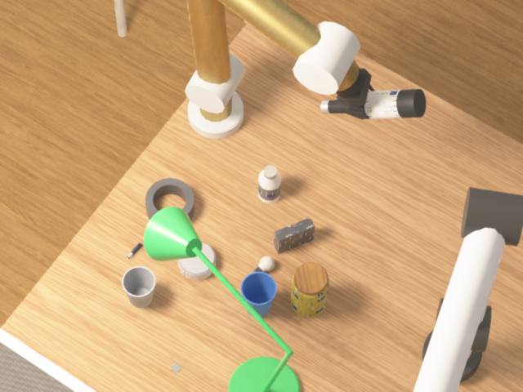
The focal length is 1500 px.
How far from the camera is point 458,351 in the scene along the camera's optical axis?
274.9 centimetres

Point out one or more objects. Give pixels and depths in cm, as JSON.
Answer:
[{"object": "box", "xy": [293, 235], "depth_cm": 333.2}]

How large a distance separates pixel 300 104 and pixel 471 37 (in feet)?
3.59

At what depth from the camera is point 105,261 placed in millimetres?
3370

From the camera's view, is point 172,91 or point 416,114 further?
point 172,91

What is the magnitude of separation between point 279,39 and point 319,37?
7.9cm

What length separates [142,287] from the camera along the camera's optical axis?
10.952 feet

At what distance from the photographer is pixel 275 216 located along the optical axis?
343.1 centimetres

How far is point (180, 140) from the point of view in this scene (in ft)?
11.54

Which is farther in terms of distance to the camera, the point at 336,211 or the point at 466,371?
the point at 336,211

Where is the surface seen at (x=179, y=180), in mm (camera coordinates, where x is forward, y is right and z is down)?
(3413, -187, -35)

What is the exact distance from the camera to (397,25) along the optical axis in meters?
4.50

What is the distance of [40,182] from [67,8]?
59.4cm

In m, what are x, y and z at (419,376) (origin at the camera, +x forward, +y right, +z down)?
(2.766, 0.293, 0.335)

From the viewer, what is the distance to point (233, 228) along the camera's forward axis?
11.202 feet

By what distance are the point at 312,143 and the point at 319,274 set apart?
0.42 metres

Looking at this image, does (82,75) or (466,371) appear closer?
(466,371)

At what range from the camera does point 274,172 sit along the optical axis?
335.6 cm
